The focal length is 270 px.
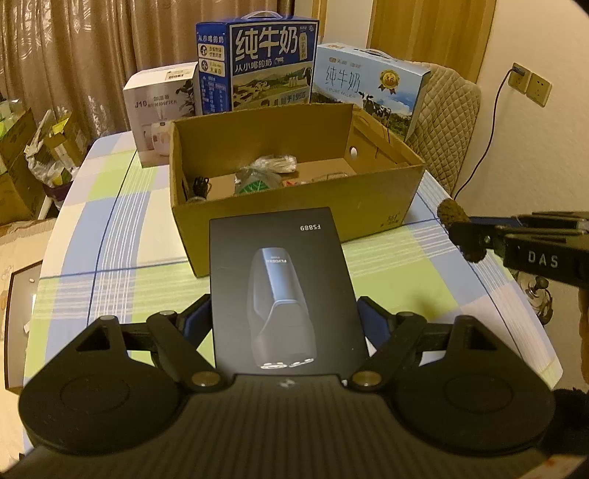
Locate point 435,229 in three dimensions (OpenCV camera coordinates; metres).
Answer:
(0.265, -0.007, 0.440)

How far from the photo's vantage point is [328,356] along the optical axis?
124mm

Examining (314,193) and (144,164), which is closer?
(314,193)

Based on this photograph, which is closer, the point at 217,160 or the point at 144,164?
the point at 217,160

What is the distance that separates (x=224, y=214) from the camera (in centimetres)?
28.4

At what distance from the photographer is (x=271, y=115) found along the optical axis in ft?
1.43

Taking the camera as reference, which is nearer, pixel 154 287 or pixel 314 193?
pixel 314 193

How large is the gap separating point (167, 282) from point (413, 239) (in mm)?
384

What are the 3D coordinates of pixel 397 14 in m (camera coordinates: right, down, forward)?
(0.306, -0.611, 0.535)

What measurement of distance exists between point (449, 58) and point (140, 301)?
104.8cm

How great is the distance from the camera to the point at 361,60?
0.53m

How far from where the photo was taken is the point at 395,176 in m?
0.34

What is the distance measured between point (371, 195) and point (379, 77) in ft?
1.21

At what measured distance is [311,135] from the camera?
19.44 inches

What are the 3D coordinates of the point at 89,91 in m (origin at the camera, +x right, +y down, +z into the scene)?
(-1.112, -0.799, 1.092)

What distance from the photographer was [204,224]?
0.937 ft

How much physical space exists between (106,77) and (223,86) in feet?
4.26

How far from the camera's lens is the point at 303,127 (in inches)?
18.72

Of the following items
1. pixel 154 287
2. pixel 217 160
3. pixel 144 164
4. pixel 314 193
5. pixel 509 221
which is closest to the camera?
pixel 509 221

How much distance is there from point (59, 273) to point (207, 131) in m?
0.34

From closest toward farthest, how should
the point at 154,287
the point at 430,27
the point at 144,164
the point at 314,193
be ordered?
the point at 314,193
the point at 154,287
the point at 144,164
the point at 430,27

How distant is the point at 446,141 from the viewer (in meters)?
0.83

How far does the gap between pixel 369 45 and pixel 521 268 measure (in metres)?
0.74
